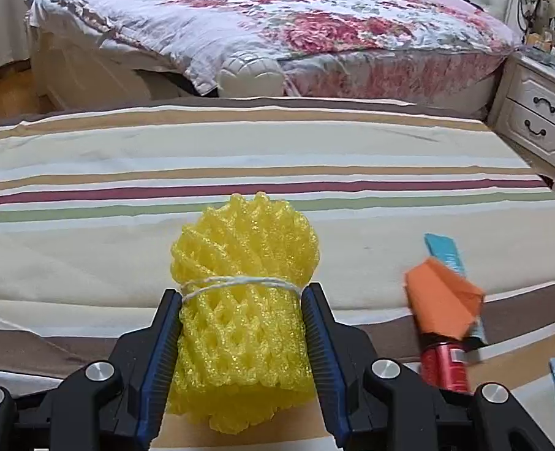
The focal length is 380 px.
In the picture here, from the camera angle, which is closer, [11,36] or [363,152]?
[363,152]

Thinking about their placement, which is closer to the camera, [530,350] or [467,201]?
[530,350]

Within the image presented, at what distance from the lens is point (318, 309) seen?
105mm

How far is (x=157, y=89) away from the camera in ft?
2.112

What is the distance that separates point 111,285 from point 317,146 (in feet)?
0.684

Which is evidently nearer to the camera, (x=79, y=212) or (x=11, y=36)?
(x=79, y=212)

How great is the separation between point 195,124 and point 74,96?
1.271 metres

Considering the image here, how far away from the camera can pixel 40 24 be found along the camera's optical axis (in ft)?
4.080

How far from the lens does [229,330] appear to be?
9.9 centimetres

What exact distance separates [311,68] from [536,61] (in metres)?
1.547

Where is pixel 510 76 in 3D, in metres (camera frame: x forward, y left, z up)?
(1.464, -1.152, 0.692)

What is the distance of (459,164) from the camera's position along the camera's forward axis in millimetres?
331

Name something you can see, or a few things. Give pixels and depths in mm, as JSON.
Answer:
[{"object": "striped tablecloth", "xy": [52, 236], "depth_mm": 212}]

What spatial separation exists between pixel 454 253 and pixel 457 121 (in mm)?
240

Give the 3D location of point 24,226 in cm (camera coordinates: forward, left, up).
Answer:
(21.3, 17.1, -0.3)

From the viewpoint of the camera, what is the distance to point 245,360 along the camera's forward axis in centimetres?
9.4

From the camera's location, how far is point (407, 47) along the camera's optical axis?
80.3cm

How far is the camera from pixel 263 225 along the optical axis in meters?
0.120
